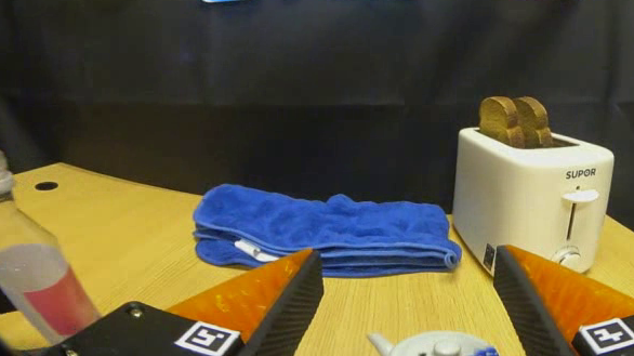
[request] How much distance separates the camera from the folded blue towel seen at (325,232) in m?
[reply] Around 0.423 metres.
[request] the depth at pixel (480,322) in m?
[reply] Around 0.270 metres.
[request] Depth to pixel (407,110), please. (Unit: m)
[reply] Around 0.484 metres.
[request] What's the z-distance of the white toaster seen at (532,195) from the camera in m?
[reply] Around 0.264 metres.
[request] Pixel (397,157) vs pixel (515,129): is the first one farther from the camera? Reply YES or NO.
[reply] YES.
[request] Need depth of pixel (331,116) from the camera. (Unit: m)
[reply] Around 0.505 metres.
